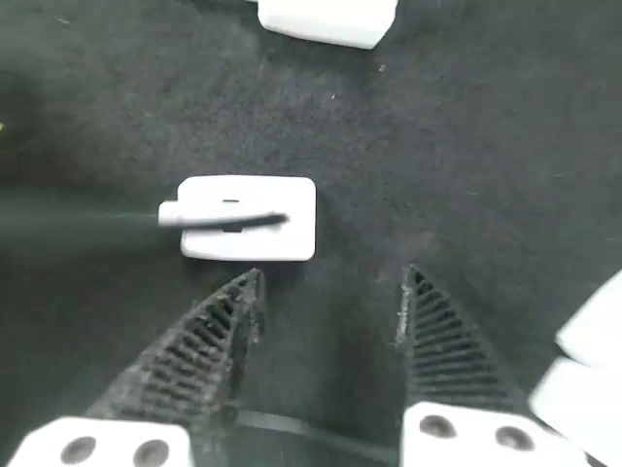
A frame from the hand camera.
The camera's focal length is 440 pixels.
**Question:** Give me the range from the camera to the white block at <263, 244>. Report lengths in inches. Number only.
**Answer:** 6.5

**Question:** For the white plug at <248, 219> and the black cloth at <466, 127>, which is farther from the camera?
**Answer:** black cloth

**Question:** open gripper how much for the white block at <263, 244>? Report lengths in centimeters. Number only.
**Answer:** 3.2

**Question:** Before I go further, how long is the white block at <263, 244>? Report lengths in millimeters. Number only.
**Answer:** 58

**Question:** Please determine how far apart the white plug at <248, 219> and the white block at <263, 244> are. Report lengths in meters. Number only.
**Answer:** 0.011

